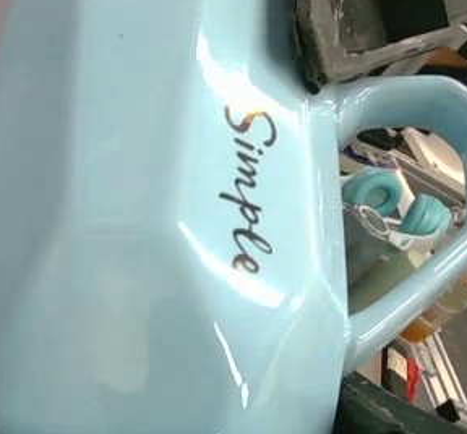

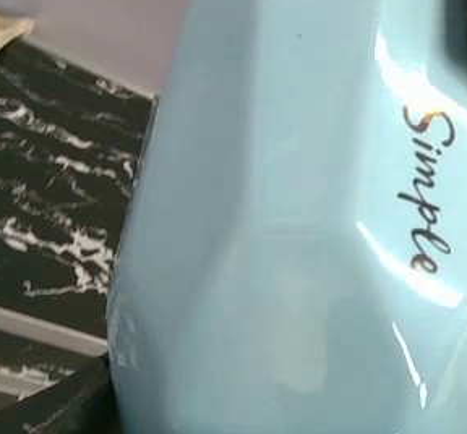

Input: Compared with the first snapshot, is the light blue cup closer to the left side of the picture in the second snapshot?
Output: no
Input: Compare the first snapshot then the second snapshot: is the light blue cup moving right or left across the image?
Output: right
